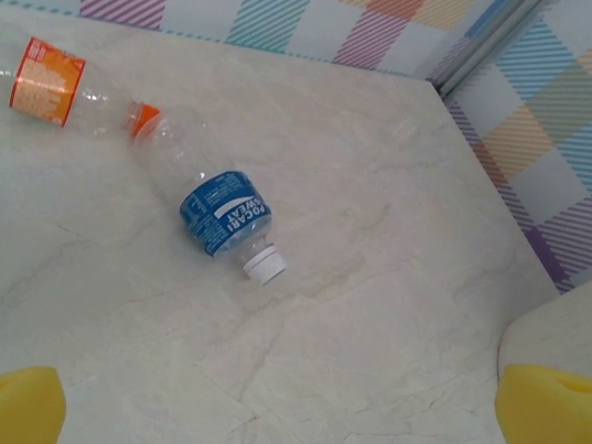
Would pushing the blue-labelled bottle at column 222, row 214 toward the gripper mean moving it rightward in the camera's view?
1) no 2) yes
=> 2
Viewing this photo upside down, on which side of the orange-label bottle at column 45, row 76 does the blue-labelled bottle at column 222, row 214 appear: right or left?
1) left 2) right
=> 1
